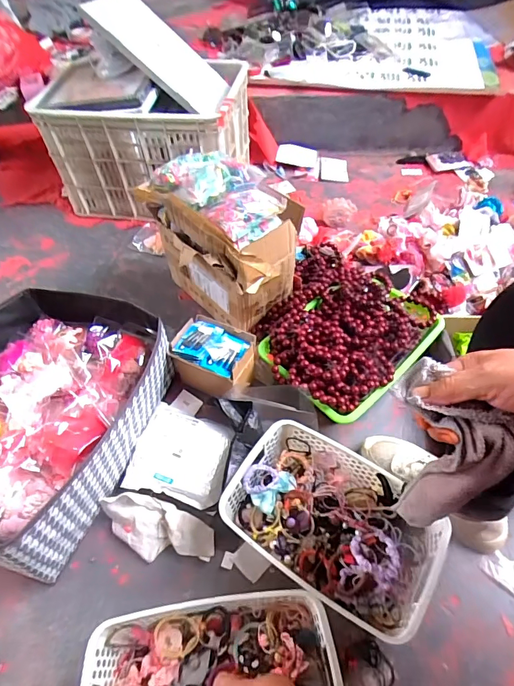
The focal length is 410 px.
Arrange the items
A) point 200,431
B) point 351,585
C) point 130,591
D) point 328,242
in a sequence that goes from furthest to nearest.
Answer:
1. point 328,242
2. point 200,431
3. point 130,591
4. point 351,585

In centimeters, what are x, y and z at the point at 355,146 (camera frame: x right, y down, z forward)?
(32.4, -64.6, 133.4)

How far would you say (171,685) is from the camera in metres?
0.502

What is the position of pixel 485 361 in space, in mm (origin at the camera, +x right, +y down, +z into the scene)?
(168, 13, 298)

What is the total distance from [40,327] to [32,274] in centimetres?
40.2

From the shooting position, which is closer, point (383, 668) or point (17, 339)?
point (383, 668)

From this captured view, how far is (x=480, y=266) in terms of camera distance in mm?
902

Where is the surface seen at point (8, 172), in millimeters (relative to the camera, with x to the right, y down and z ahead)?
(-885, -607, 1448)

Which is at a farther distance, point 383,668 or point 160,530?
point 160,530

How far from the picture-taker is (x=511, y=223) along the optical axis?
3.385 ft

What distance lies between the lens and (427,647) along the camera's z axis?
1.862ft

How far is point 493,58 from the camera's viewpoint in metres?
1.361

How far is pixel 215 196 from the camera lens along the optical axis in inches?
28.44

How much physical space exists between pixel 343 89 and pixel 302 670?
1.518m

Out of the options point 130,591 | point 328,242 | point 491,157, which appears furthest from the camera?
point 491,157

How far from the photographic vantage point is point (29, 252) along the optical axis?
1.175 metres

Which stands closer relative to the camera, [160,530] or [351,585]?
[351,585]

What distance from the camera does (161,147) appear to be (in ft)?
3.484

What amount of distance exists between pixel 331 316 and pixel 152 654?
619mm

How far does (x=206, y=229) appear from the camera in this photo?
71.9 cm

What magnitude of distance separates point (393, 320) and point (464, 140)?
0.858 metres

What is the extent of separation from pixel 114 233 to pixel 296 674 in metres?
1.115

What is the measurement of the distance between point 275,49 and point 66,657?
1781 mm
